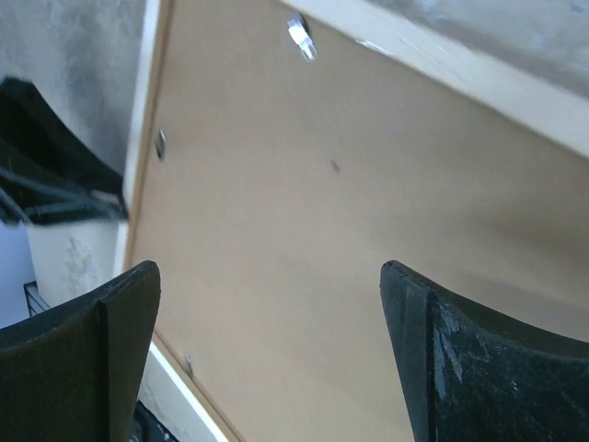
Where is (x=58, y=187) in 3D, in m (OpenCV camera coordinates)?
(-0.183, -0.026, 0.299)

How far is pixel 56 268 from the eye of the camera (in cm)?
56.0

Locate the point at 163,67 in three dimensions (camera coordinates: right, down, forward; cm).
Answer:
(-9.6, -11.2, 28.8)

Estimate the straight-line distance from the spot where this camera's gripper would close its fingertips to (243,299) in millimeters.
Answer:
150

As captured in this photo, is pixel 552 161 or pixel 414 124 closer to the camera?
pixel 552 161

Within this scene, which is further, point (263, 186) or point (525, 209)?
point (263, 186)

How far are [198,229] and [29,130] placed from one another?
0.15 m

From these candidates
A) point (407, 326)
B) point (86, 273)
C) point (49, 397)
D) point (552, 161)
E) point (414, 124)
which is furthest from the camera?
point (86, 273)

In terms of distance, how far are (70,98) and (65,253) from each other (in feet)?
0.73

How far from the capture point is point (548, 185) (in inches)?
6.12

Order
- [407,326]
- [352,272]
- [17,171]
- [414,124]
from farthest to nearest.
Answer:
[17,171] > [352,272] > [414,124] > [407,326]

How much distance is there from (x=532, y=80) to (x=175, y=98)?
0.738 feet

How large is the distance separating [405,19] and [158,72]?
0.19m

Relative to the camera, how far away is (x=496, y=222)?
0.559 feet

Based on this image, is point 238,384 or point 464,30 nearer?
point 464,30

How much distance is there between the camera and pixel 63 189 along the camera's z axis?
0.30 m

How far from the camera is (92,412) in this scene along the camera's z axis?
91 millimetres

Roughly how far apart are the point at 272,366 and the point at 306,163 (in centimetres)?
15.0

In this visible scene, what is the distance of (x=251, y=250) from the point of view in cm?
27.3

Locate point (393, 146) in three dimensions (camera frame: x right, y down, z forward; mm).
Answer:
(46, -35, 192)

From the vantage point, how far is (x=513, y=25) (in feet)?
0.49

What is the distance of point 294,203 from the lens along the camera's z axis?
239 millimetres

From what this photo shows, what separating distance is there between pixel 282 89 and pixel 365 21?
5.9 cm

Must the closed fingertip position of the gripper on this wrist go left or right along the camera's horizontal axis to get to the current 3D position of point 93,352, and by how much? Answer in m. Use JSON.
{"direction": "left", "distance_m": 0.038}

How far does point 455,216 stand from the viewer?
0.592 ft

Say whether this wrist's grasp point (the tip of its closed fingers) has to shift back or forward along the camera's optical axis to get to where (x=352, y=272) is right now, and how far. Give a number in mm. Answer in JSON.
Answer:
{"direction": "forward", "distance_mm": 75}

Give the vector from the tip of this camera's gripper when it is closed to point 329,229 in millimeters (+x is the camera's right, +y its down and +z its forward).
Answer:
(29, -13, 78)
